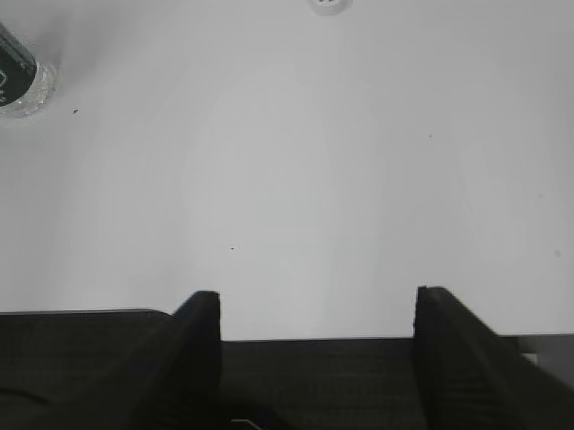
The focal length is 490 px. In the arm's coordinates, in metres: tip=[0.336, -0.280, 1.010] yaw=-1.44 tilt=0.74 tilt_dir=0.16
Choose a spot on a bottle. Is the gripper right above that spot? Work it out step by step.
Bottle: pixel (27, 80)
Where the gripper would land: (324, 360)
Error right in the image: about -0.222 m
Error up in the image: about 0.208 m
Image right, in the arm's axes = (cos(yaw), sin(yaw)) = (cos(-1.44), sin(-1.44)) = (0.130, -0.991)
Image up, in the arm's axes = (-sin(yaw), cos(yaw)) = (0.991, 0.130)
Move = error right * image right + error up * image up = -0.222 * (0.130, -0.991) + 0.208 * (0.991, 0.130) = (0.177, 0.247) m
Target = tip + move = (0.336, -0.280) + (0.177, 0.247) = (0.513, -0.033) m
Length of the move = sqrt(0.177^2 + 0.247^2) = 0.304 m
Lined up (within 0.02 m)? 0.304 >= 0.02, so no
